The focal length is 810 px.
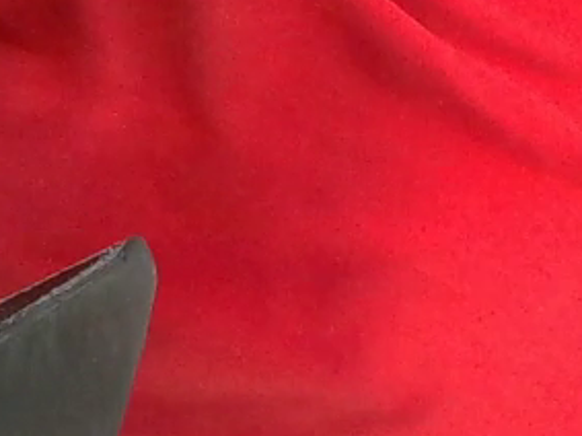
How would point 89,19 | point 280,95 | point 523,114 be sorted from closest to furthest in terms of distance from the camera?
point 89,19 < point 280,95 < point 523,114

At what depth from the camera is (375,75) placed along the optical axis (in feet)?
0.89

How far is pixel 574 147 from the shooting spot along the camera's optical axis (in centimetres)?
31.4

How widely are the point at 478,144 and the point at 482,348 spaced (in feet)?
0.26

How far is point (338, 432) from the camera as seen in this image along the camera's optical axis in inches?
11.26

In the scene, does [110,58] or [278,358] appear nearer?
[110,58]

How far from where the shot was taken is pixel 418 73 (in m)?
0.28

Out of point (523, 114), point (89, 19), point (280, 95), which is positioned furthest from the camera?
point (523, 114)

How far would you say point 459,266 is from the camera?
29.9cm

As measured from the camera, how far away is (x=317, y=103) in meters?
0.27

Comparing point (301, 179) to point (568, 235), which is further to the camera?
point (568, 235)

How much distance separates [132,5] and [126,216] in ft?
0.20

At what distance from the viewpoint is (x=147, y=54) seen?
9.42 inches

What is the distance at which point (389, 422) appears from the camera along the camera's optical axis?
0.30 m

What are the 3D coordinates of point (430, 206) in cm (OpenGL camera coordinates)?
(5.1, 0.4, -29.0)

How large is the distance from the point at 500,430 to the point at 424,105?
136mm

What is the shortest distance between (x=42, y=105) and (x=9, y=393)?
0.456ft

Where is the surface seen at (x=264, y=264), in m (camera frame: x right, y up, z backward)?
(-0.008, -0.015, -0.265)

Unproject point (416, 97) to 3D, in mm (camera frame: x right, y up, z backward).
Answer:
(44, 43, -280)

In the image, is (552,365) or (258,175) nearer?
(258,175)

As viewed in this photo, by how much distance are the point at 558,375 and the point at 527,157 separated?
94 mm

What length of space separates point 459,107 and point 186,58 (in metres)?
0.10

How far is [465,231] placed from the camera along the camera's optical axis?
0.30m
